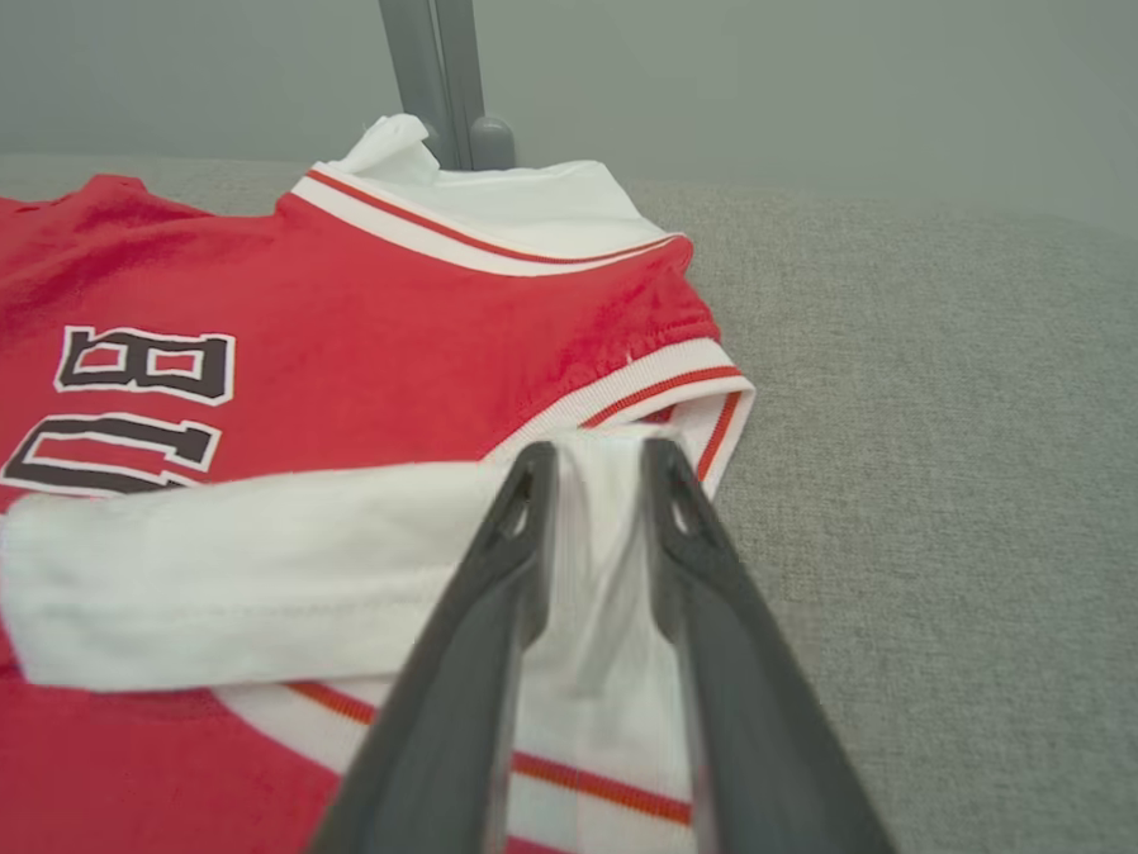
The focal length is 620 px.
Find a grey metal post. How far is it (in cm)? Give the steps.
Location: (431, 56)
Edges: (394, 73), (478, 51)
Apparent span = √((478 − 394)² + (73 − 51)²) = 87 px
True span ≈ 6.8 cm
Depth = focal length × true span ÷ apparent span = 620 × 6.8 ÷ 87 = 48.5 cm
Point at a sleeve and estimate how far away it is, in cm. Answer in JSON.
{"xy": [274, 564], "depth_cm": 12.3}
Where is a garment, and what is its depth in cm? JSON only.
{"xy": [274, 284], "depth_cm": 19.8}
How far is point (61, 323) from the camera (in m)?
0.187
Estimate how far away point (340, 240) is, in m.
0.215
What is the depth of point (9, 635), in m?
0.120
